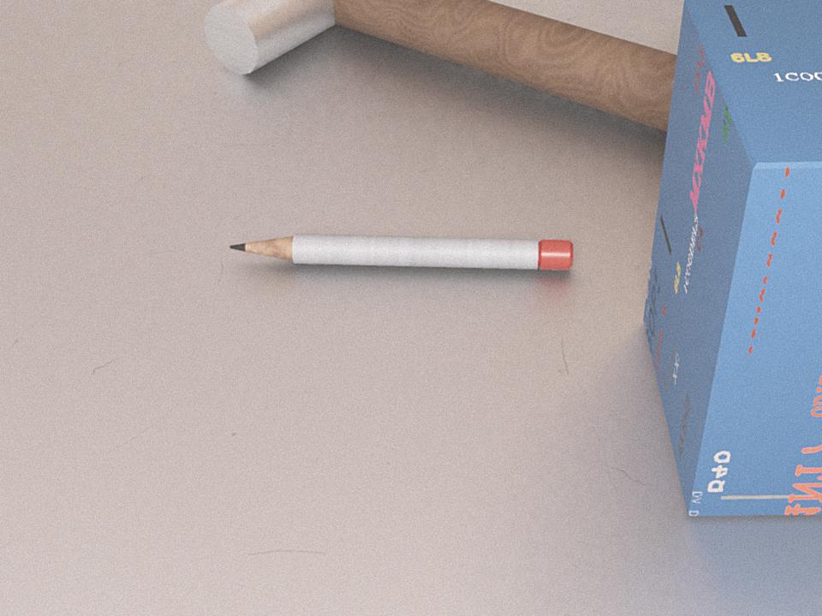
Prompt: In this picture, how far from the camera is the point at (500,262)? Give it in mm.
Response: Approximately 330 millimetres.

Prompt: Need depth of the pen at (417,251) from the camera. Give it in mm.
Response: Roughly 331 millimetres.

Prompt: How far into the scene is the point at (657,398), counting from the camera? Give it in mm.
Response: Maybe 292 millimetres.

